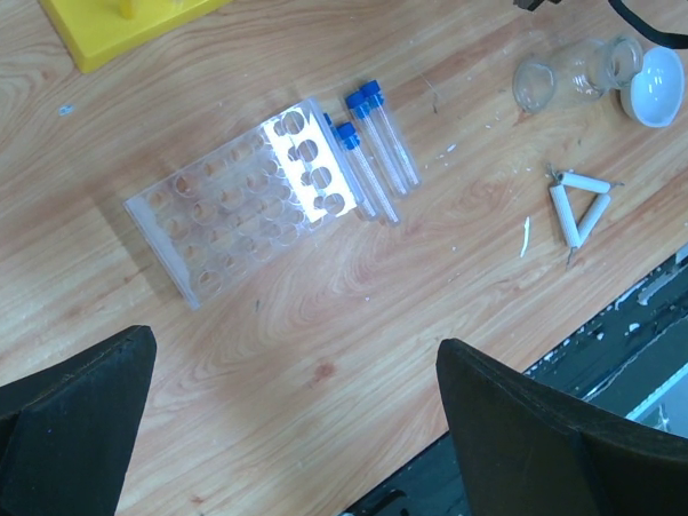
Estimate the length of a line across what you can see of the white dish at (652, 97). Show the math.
Physical span ≈ 6.4 cm
Edge pixels: (638, 120), (678, 56)
Span in pixels = sqrt((678 - 638)^2 + (120 - 56)^2) = 75 px
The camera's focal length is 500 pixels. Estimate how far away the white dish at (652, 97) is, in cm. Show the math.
Depth = focal length * physical span / span in pixels = 500 * 6.4 / 75 = 42.7 cm
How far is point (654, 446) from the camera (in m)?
0.07
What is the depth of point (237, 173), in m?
0.33
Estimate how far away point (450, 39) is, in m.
0.37
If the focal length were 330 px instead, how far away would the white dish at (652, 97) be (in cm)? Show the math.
Depth = focal length * physical span / span in pixels = 330 * 6.4 / 75 = 28.2 cm
